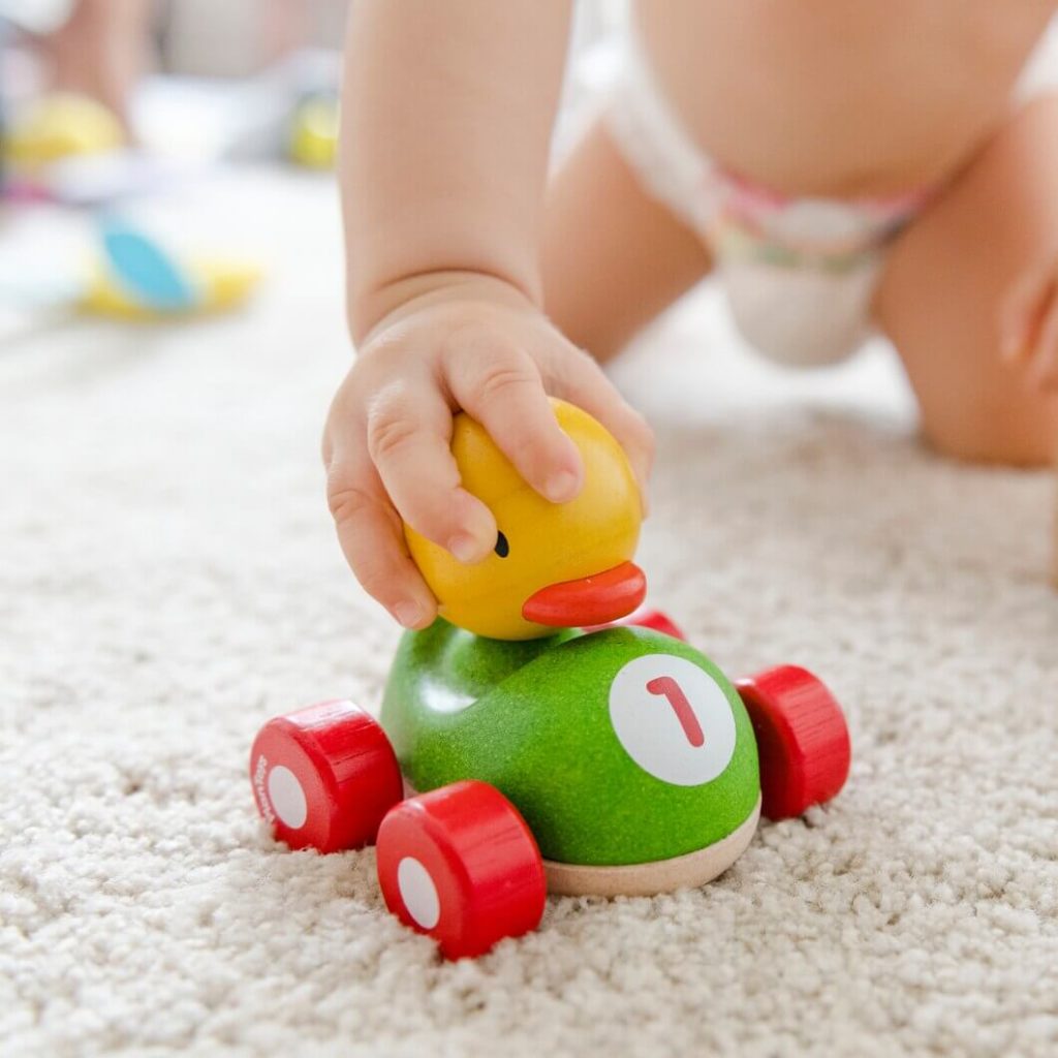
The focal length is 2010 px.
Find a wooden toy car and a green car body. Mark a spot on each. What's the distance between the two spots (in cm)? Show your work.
Wooden toy car: pixel (546, 729), depth ≈ 35.5 cm
Green car body: pixel (578, 738), depth ≈ 35.3 cm
Difference across the image ≈ 0.6 cm
Depth difference = 35.5 - 35.3 = 0.2 cm
Straight-line distance = √(difference across the image² + depth difference²) = √(0.6² + 0.2²) = 0.6 cm
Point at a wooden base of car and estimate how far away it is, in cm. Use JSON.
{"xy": [652, 872], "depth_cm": 35.4}
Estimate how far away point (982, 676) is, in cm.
44.9
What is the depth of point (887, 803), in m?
0.392
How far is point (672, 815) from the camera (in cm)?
35.2
